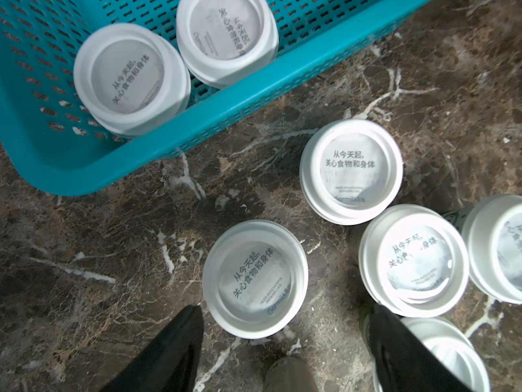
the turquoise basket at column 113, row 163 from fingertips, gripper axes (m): 0.092 to the left, then 0.047 up, then 0.049 forward
